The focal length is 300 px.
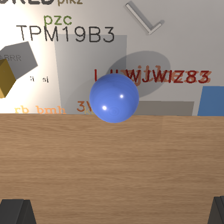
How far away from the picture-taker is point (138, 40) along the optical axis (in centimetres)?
38.7

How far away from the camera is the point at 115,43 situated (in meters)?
0.391

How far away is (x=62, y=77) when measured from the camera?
420mm

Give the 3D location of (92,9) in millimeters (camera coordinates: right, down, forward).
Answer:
(-25, -127, 367)

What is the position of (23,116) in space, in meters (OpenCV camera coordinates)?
(-0.414, 0.019, 1.400)

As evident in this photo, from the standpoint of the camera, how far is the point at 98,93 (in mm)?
372

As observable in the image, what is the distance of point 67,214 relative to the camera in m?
1.789

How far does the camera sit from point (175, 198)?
5.574 ft

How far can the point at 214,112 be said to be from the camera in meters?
0.447

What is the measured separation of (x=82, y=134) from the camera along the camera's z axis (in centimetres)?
145.5

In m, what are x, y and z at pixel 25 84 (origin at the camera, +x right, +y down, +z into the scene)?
(-0.124, -0.040, 0.428)

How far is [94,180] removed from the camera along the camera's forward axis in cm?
162.7
